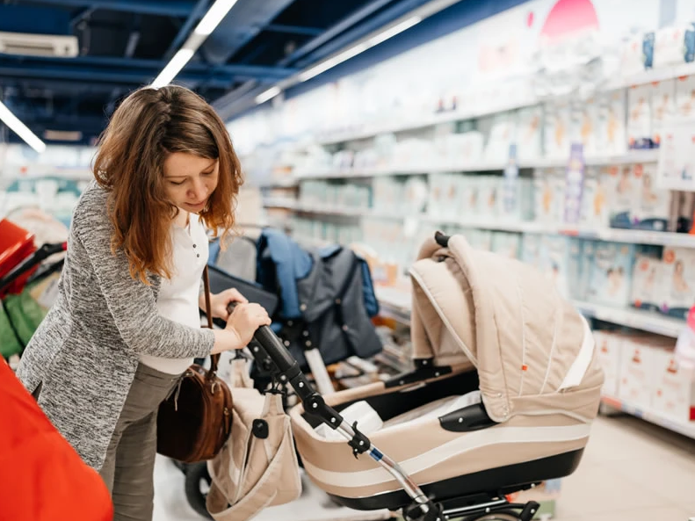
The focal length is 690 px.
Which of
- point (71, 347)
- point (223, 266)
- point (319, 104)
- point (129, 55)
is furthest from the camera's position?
point (129, 55)

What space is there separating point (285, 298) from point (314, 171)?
228 inches

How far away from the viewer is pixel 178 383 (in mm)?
1958

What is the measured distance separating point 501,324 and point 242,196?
4943mm

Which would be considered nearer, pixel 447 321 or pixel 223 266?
pixel 447 321

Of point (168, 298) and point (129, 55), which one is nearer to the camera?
point (168, 298)

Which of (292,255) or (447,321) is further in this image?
(292,255)

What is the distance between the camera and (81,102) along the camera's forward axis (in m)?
20.6

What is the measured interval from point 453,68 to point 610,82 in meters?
2.80

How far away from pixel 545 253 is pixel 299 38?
8.01 metres

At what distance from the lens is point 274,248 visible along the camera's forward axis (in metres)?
2.92

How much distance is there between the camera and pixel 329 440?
2.02 m

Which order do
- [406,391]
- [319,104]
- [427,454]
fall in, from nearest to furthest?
[427,454]
[406,391]
[319,104]

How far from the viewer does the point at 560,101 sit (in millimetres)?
4484

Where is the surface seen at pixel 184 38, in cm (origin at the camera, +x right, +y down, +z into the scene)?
(-238, -324, 995)

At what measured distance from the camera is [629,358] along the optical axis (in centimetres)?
405

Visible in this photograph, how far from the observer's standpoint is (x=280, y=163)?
31.6 feet

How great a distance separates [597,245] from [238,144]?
509 inches

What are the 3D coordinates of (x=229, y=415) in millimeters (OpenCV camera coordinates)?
(-352, 462, 2042)

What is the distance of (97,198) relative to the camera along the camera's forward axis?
1512mm

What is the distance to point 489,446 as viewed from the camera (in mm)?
2096

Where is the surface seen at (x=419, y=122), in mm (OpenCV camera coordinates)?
(633, -1214, 6045)

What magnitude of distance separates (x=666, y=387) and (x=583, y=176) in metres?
1.36
